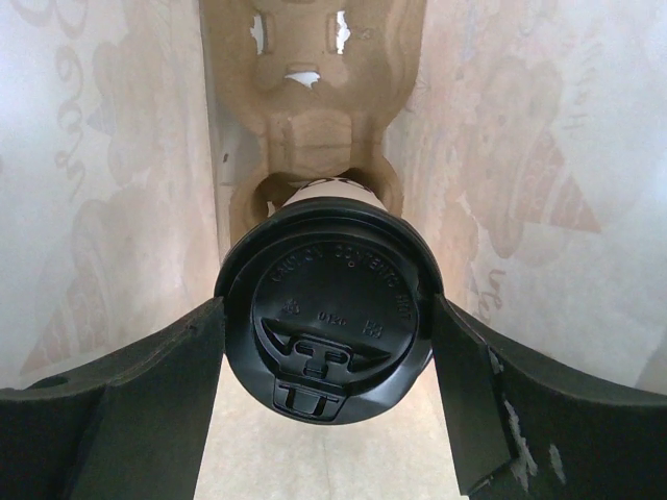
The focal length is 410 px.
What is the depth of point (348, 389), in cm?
14.4
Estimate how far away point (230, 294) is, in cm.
13.6
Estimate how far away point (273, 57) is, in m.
0.223
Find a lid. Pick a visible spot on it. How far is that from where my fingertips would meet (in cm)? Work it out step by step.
Where the fingertips would meet: at (330, 307), depth ≈ 14.9 cm
Lid: at (329, 286), depth ≈ 13.4 cm
Ahead = object depth - fingertip depth = 13.4 - 14.9 = -1.5 cm
Right of the fingertips ≈ 0.0 cm
Down from the fingertips ≈ -0.9 cm
Distance = √(ahead² + right² + down²) = √((-1.5)² + 0.0² + (-0.9)²) = 1.7 cm
